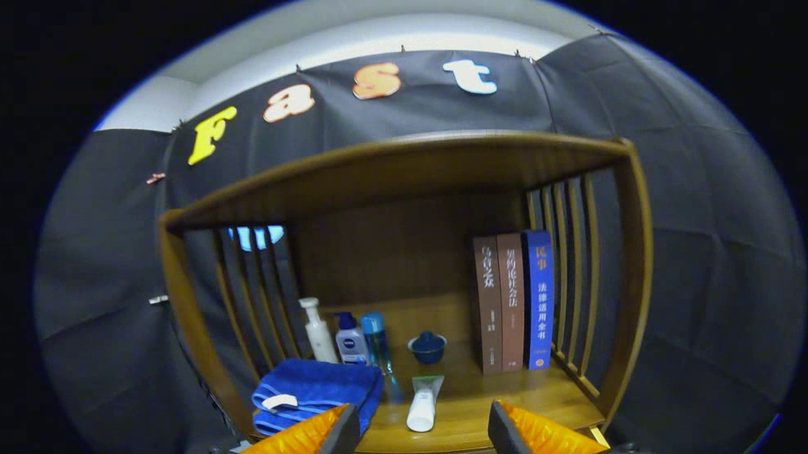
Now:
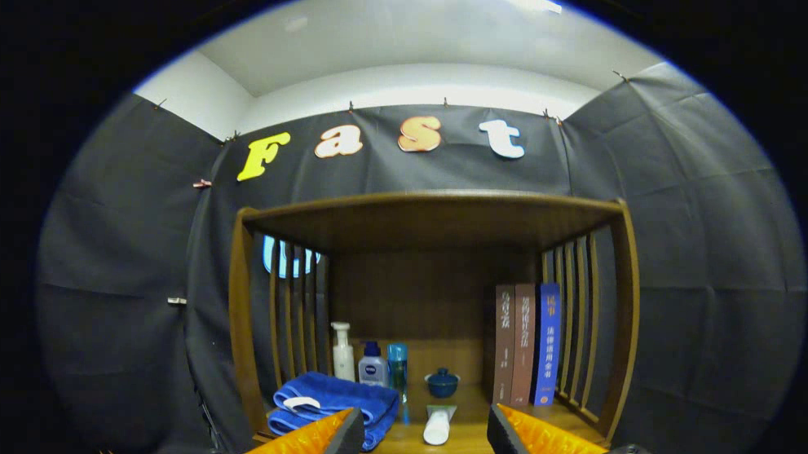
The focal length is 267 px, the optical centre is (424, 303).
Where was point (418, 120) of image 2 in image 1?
[373, 67]
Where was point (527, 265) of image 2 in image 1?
[510, 206]
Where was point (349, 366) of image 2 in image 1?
[326, 343]
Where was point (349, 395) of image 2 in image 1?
[327, 383]
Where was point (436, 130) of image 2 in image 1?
[395, 74]
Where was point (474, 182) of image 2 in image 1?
[444, 120]
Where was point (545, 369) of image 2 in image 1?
[539, 330]
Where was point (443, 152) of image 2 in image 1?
[404, 94]
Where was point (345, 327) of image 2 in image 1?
[313, 303]
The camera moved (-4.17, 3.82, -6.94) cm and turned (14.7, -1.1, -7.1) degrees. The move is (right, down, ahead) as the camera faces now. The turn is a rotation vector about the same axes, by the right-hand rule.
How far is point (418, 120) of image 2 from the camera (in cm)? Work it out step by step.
Match in image 1: (373, 67)
Lens distortion: too large to triangulate
Depth ≈ 98.0 cm
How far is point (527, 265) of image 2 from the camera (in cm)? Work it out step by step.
Match in image 1: (510, 206)
Lens distortion: too large to triangulate
Depth ≈ 64.1 cm
